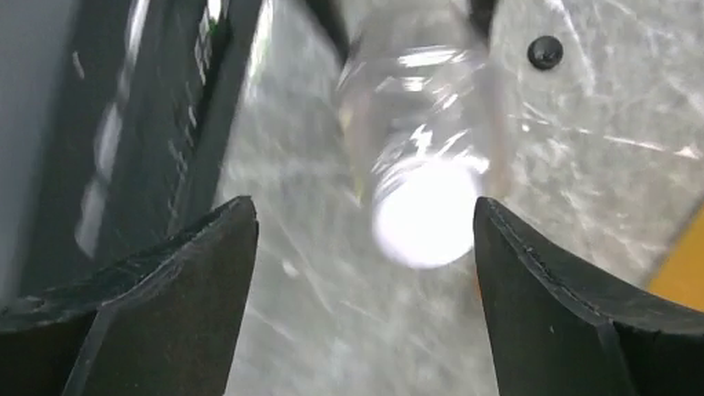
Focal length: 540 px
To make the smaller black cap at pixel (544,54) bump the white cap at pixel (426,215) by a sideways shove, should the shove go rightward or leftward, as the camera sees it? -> leftward
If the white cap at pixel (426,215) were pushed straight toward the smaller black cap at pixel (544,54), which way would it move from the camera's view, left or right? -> right
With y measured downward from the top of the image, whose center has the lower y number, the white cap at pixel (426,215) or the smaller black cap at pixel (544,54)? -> the smaller black cap
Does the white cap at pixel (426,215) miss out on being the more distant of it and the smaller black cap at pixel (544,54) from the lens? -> yes
